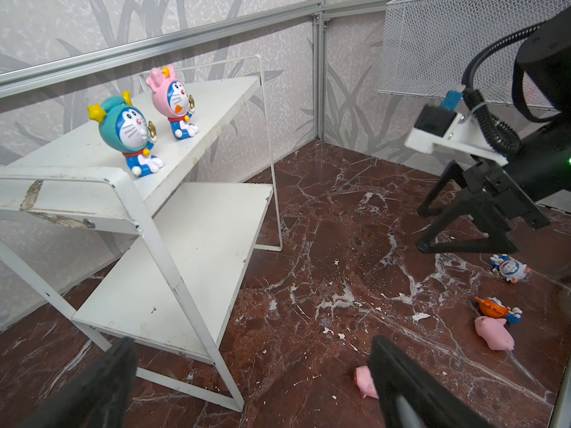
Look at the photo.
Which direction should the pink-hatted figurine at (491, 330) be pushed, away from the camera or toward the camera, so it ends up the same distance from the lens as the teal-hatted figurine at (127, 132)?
toward the camera
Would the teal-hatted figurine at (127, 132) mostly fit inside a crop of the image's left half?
yes
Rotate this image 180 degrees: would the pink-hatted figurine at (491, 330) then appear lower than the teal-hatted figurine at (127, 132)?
no
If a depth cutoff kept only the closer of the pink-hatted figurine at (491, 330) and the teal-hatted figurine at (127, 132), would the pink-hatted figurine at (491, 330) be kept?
no
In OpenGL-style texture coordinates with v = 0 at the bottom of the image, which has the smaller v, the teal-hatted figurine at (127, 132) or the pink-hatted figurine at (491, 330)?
the pink-hatted figurine
